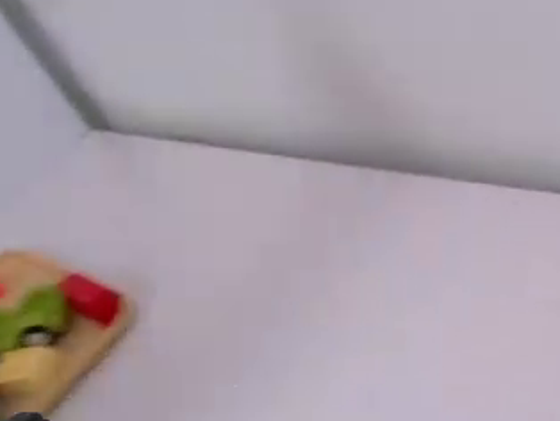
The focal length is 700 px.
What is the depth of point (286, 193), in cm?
65.4
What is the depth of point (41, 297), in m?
0.613
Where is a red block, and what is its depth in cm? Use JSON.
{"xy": [93, 300], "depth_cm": 57.4}
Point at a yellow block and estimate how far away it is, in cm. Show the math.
Location: (22, 370)
Endpoints: (23, 348), (23, 393)
Size in pixels = 393 − 348 = 45 px
Physical size ≈ 3.6 cm
Depth = focal length × physical size / size in pixels = 700 × 3.6 / 45 = 56.0 cm
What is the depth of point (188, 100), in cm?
78.6
